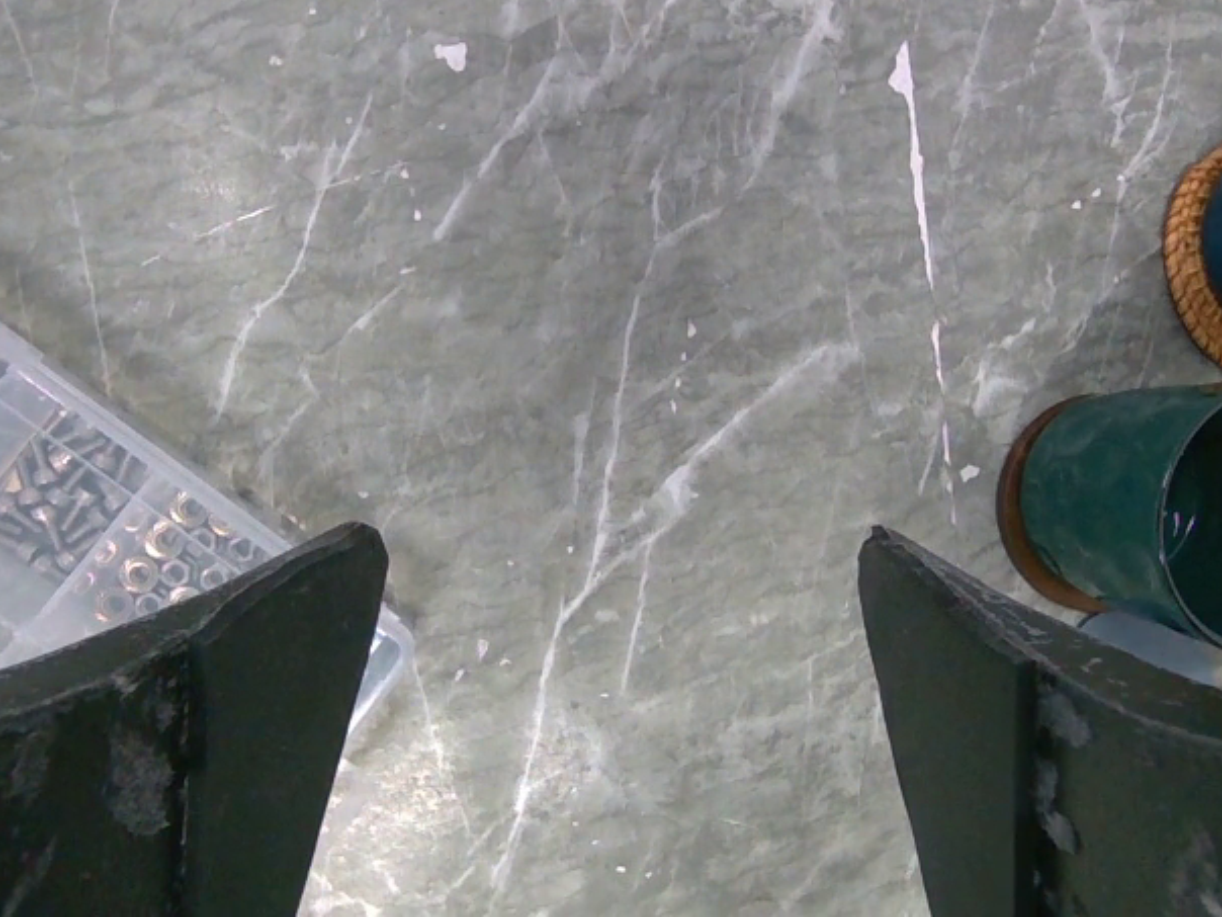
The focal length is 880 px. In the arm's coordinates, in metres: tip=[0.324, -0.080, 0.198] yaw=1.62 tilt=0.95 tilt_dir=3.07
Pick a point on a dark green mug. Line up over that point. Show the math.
Dark green mug: at (1192, 496)
Going straight down, the gripper lands at: (554, 505)
Error right in the image ≈ 0.262 m
Error up in the image ≈ 0.006 m
Image right, in the arm's axes = (cos(yaw), sin(yaw)) = (cos(1.62), sin(1.62)) = (-0.049, 0.999)
Image up, in the arm's axes = (-sin(yaw), cos(yaw)) = (-0.999, -0.049)
Move = error right × image right + error up × image up = 0.262 × (-0.049, 0.999) + 0.006 × (-0.999, -0.049) = (-0.019, 0.261) m
Target = tip + move = (0.324, -0.080) + (-0.019, 0.261) = (0.305, 0.181) m
Length of the move = √((-0.019)² + 0.261²) = 0.262 m
Lined up before moving (within 0.02 m)? 0.262 ≥ 0.02, so no
